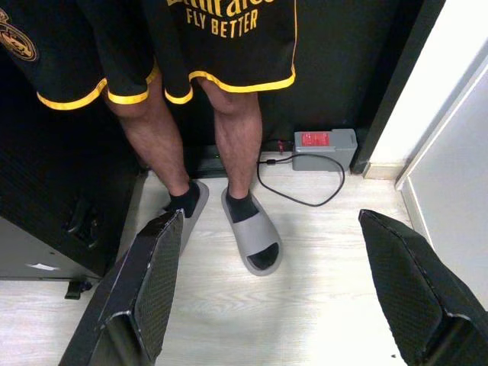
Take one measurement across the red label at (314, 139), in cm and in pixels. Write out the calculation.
True size ≈ 7.5 cm
Edges: (301, 139), (329, 139)
Size in pixels = 329 − 301 = 28 px
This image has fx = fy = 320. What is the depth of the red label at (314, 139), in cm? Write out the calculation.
Distance from the camera = focal length × true size / size in pixels = 320 × 7.5 / 28 = 85.7 cm
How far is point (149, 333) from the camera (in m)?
0.077
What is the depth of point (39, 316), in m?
0.805
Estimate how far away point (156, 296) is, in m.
0.081
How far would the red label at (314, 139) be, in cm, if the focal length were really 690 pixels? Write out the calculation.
Distance from the camera = focal length × true size / size in pixels = 690 × 7.5 / 28 = 184.8 cm
